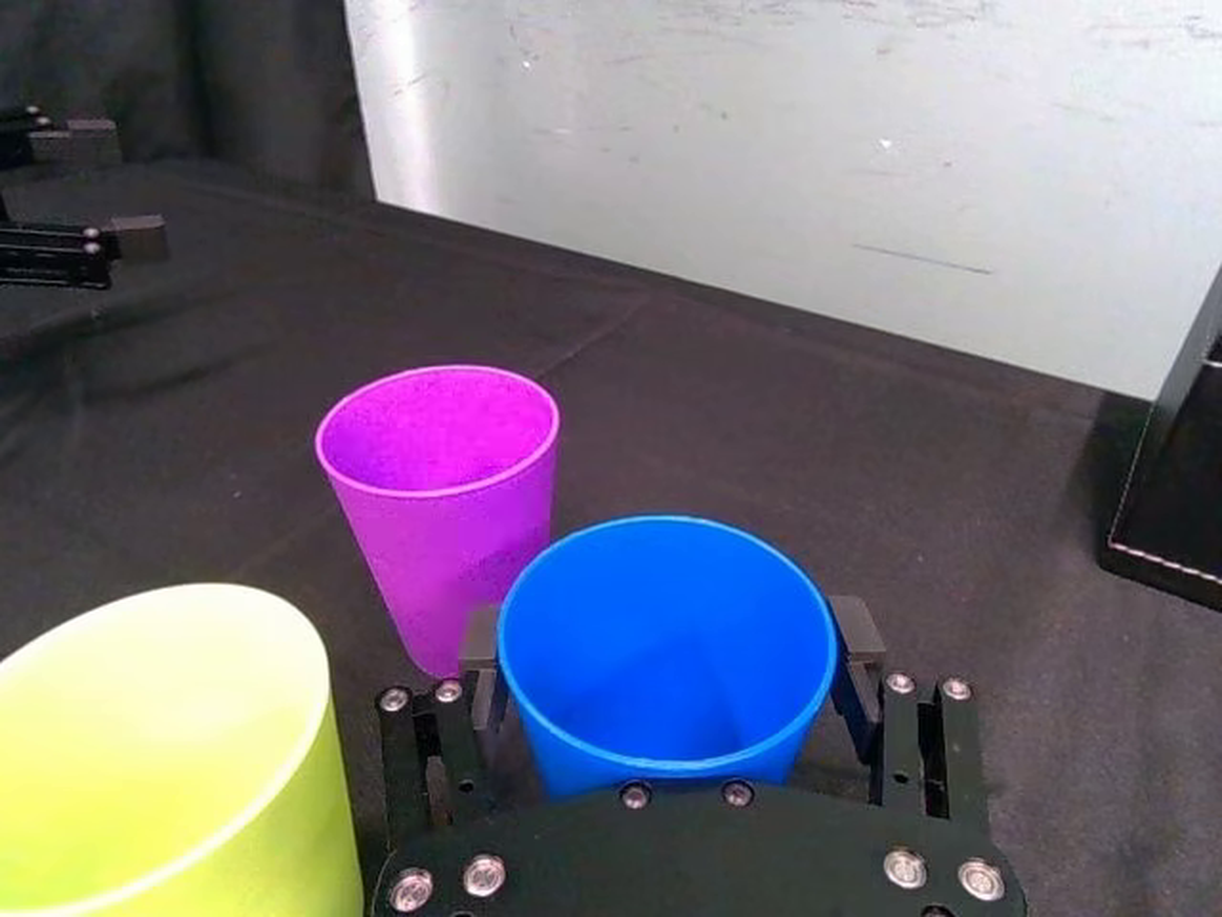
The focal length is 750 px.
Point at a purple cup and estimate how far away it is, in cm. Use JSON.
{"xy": [434, 453], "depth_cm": 23.4}
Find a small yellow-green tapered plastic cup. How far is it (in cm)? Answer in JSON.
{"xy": [172, 765], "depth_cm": 15.7}
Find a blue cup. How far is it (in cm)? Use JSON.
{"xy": [669, 644], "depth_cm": 18.9}
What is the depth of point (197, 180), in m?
0.679
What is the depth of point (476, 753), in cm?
14.7
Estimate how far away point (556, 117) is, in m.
0.807
